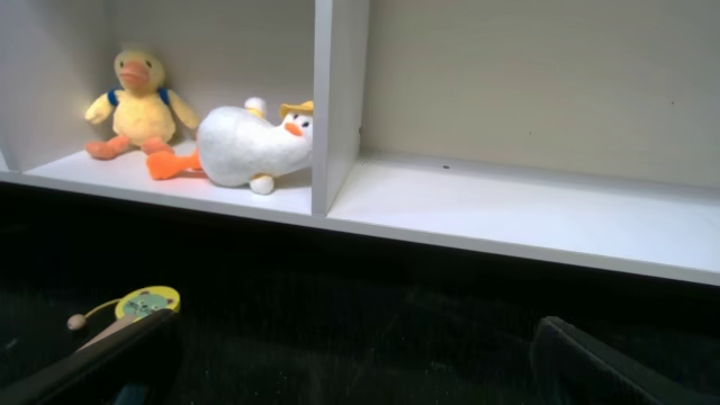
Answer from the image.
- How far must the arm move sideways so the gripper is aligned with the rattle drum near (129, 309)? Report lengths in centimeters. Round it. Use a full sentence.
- The horizontal offset in the image from the tool tip to the rattle drum near (129, 309) is 20 cm left.
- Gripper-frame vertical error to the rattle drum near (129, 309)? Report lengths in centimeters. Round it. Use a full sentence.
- The gripper's vertical error to the rattle drum near (129, 309), expressed in its own frame, is 16 cm down.
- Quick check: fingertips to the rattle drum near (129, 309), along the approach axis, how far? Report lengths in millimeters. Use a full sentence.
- Along the tool axis, the rattle drum near (129, 309) sits beyond the tool tip by 162 mm.
